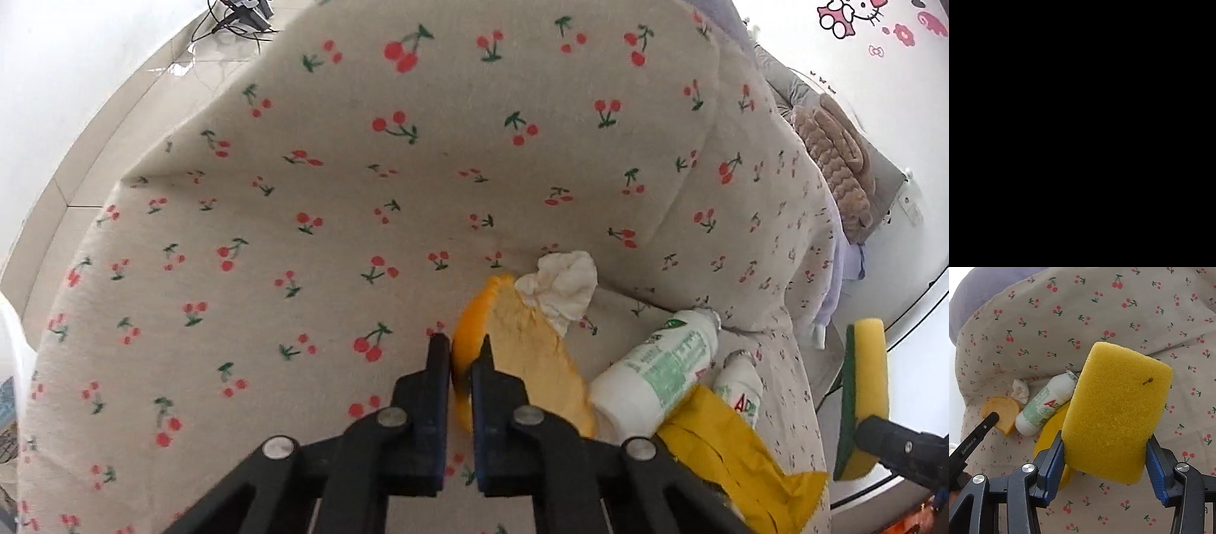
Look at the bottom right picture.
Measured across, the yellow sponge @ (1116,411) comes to 5.3 cm.
